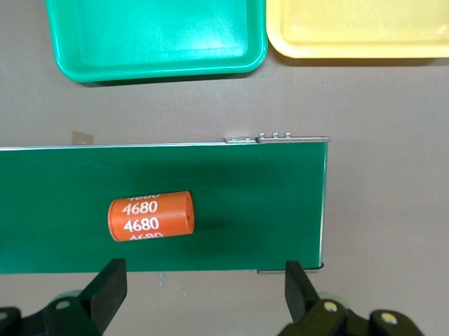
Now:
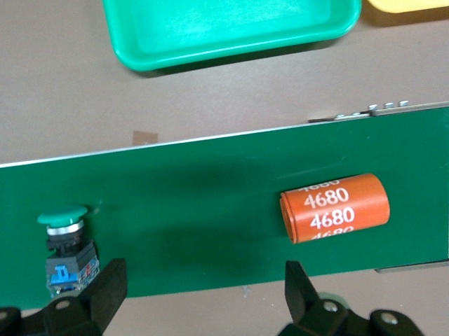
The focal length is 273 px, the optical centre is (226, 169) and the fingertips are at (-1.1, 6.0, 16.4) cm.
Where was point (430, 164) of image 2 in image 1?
[304, 186]
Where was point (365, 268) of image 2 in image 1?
[245, 268]
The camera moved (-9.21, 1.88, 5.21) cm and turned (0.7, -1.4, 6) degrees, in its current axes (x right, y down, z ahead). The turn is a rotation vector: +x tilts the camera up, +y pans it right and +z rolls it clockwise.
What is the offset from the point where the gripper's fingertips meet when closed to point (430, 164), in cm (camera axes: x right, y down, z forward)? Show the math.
Match in image 1: (304, 186)
Lens distortion: small
Corrected for the turn = (304, 186) rotated by (-0.7, 1.4, -6) degrees = (313, 181)
Parallax in x = 313 − 430 = -117 px
Pixels from centre = 313 − 226 = 87 px
Depth = (focal length × move right − pixels from centre × move ahead) / parallax = (273 × (-9.21) − 87 × 5.21) / (-117) = (-2514.33 − 453.27) / (-117) = -2967.6 / (-117) = 25.4 cm
Right of the camera ≈ 19.3 cm
Down from the camera ≈ -0.5 cm
From the fingertips = (right, down, depth) − fingertips = (19.3, -0.5, 25.4) − (-1.1, 6.0, 16.4) = (20.4, -6.5, 9.0) cm
Would closing now pinch that exact spot? no
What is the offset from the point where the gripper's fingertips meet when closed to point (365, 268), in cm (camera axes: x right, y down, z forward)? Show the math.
Match in image 1: (245, 268)
Lens distortion: small
Corrected for the turn = (245, 268) rotated by (-0.7, 1.4, -6) degrees = (262, 269)
Parallax in x = 262 − 365 = -103 px
Pixels from centre = 262 − 226 = 36 px
Depth = (focal length × move right − pixels from centre × move ahead) / parallax = (273 × (-9.21) − 36 × 5.21) / (-103) = (-2514.33 − 187.56) / (-103) = -2701.89 / (-103) = 26.2 cm
Right of the camera ≈ 13.5 cm
Down from the camera ≈ 9.7 cm
From the fingertips = (right, down, depth) − fingertips = (13.5, 9.7, 26.2) − (-1.1, 6.0, 16.4) = (14.6, 3.7, 9.8) cm
Would closing now pinch that exact spot? no
